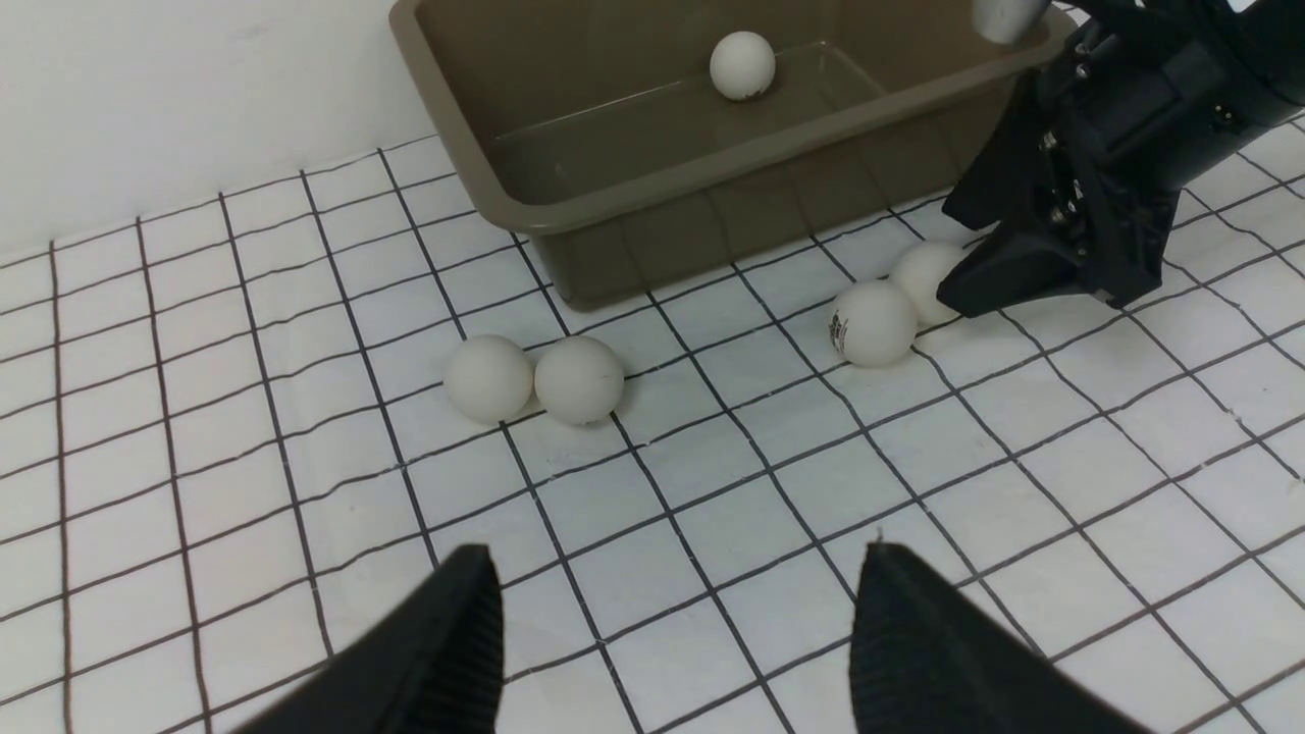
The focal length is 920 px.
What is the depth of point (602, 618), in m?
0.36
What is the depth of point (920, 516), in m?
0.39
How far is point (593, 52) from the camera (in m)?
0.56
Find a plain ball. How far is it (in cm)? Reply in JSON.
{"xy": [577, 373], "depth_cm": 40.6}
